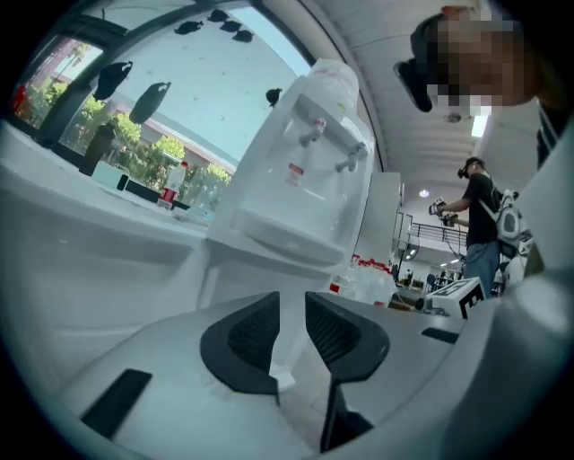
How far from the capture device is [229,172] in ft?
2.478

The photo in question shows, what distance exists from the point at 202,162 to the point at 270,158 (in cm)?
65.8

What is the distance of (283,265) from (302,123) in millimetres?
297

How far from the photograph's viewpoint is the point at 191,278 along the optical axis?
160mm

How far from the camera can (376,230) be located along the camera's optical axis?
1.545 metres

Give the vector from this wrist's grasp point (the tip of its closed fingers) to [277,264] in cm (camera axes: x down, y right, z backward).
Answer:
(0.6, -2.8, -11.1)

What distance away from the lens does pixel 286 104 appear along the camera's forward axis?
21.3 centimetres

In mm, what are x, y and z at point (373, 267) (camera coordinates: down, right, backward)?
(298, 651, -935)

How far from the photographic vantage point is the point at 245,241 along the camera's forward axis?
18.7cm

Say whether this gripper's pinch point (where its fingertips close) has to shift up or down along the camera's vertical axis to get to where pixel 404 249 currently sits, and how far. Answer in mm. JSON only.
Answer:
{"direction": "down", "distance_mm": 270}

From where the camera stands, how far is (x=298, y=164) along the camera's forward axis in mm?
260

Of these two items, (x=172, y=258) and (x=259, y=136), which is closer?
(x=172, y=258)

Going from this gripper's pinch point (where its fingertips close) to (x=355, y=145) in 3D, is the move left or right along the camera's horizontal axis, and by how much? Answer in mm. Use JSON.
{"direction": "right", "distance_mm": 166}

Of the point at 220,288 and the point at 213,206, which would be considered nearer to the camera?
the point at 220,288

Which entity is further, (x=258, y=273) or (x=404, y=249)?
(x=404, y=249)

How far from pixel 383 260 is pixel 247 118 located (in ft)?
6.190

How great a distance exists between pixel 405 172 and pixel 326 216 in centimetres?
365.5

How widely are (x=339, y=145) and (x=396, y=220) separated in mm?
1897

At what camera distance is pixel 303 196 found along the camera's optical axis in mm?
267

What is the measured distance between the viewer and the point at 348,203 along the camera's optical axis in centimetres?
31.9

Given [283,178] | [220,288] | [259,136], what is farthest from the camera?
[283,178]

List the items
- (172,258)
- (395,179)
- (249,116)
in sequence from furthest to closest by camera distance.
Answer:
(395,179)
(249,116)
(172,258)

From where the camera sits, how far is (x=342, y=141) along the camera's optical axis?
0.301 metres

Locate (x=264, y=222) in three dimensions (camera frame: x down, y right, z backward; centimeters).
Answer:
(-0.9, -3.5, -18.5)

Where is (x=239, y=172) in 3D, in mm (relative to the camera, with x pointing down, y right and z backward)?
(-84, -76, -187)

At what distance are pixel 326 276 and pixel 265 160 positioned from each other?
283 mm

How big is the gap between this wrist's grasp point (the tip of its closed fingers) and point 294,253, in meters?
0.106
